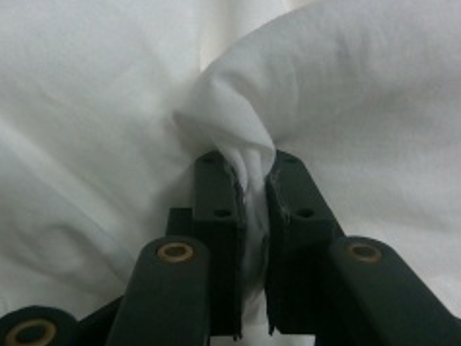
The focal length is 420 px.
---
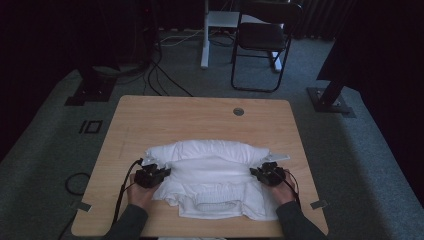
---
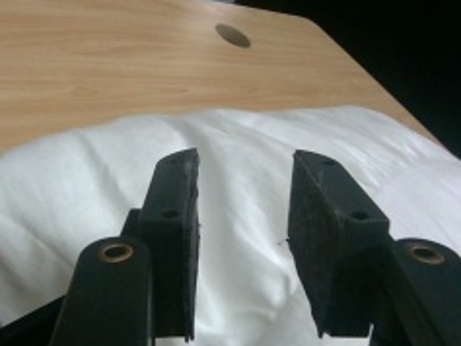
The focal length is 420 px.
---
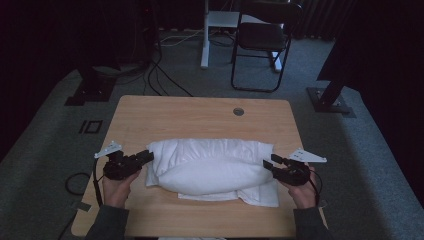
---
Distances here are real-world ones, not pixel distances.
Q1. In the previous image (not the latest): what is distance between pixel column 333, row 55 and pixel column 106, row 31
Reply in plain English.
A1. Around 38.2 cm, point to point.

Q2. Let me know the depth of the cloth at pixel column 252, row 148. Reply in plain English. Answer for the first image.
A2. Close to 10.9 cm.

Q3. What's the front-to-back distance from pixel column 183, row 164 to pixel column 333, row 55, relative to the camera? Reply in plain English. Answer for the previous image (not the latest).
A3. Something like 55.9 cm.

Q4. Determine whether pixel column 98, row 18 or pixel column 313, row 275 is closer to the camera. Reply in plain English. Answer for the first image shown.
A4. That would be pixel column 313, row 275.

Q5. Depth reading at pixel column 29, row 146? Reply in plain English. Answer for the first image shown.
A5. 12.4 cm.

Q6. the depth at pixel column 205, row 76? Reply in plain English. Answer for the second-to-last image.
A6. It's 43.0 cm away.

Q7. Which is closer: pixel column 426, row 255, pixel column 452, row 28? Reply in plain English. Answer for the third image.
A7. That's pixel column 426, row 255.

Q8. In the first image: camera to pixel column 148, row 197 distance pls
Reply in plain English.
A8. Roughly 12.6 cm from the viewpoint.

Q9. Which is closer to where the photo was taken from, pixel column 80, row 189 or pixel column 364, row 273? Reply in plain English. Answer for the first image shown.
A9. Pixel column 364, row 273 is the nearer one.

